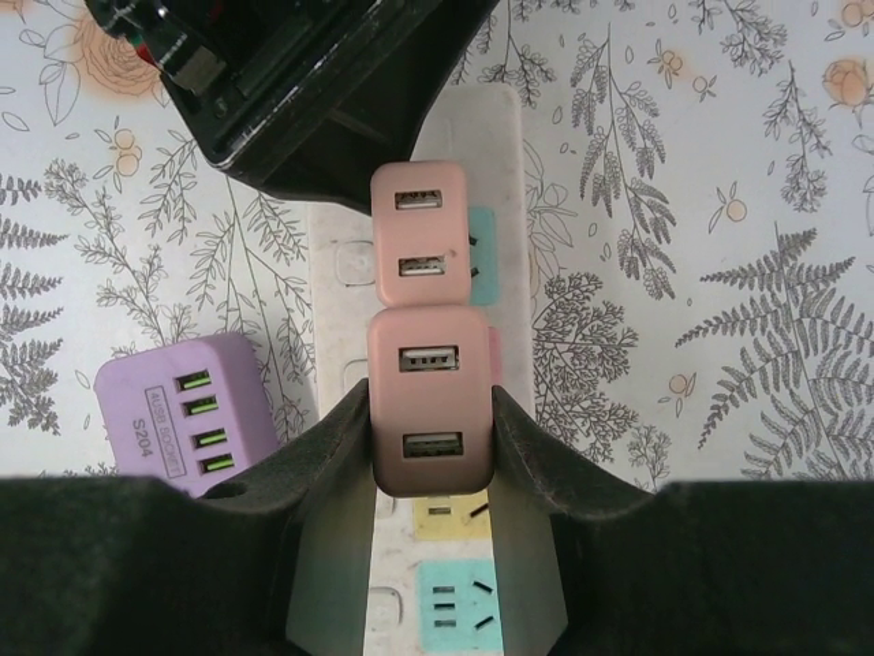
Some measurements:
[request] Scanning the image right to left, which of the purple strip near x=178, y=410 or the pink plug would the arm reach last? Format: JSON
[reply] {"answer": "the purple strip"}
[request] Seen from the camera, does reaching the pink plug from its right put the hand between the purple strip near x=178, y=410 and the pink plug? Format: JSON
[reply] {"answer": "no"}
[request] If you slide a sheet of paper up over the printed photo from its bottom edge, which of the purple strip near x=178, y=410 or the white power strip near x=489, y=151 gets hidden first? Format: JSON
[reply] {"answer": "the purple strip"}
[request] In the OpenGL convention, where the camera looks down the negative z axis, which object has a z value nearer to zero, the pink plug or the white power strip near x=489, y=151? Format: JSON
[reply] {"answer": "the pink plug"}
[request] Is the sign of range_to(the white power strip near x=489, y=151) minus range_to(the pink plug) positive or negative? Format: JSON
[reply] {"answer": "positive"}
